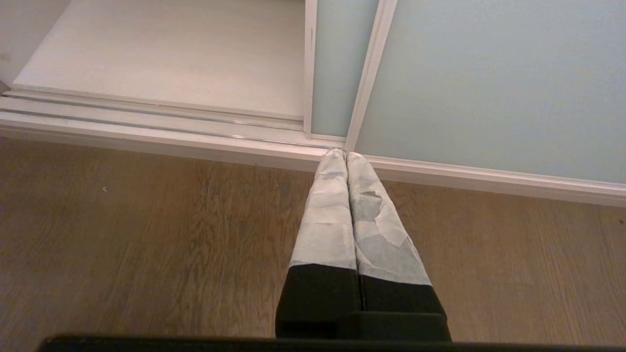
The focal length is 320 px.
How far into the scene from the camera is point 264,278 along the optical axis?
701 millimetres

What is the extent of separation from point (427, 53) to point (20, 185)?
95.4 centimetres

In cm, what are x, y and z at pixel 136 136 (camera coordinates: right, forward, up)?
(-43.7, 76.8, 9.9)

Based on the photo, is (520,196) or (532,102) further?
(520,196)

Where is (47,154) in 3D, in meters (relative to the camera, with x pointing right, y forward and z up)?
(-0.684, 0.794, 0.057)

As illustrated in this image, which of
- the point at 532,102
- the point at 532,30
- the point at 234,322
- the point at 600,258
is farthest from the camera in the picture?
the point at 600,258

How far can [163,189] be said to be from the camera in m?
0.78

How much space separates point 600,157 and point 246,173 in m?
0.83

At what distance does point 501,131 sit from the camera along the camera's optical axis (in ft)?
2.08

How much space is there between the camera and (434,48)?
0.47 metres

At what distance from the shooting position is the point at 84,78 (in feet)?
2.63

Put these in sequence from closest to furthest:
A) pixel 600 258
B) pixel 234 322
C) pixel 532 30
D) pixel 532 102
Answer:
pixel 532 30
pixel 532 102
pixel 234 322
pixel 600 258

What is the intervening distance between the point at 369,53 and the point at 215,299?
0.58m

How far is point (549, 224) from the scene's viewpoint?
2.706 ft

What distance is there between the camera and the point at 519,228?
814 millimetres

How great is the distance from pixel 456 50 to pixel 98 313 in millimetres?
837

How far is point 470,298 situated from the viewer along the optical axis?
0.73m

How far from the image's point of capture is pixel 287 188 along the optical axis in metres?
0.80

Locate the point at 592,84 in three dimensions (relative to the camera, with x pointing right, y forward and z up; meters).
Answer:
(0.459, 0.509, 0.152)

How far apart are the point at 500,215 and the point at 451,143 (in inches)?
11.65

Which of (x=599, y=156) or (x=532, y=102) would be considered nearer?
(x=532, y=102)

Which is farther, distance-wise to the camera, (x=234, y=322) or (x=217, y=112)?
(x=217, y=112)

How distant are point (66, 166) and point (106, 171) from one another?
0.335 feet
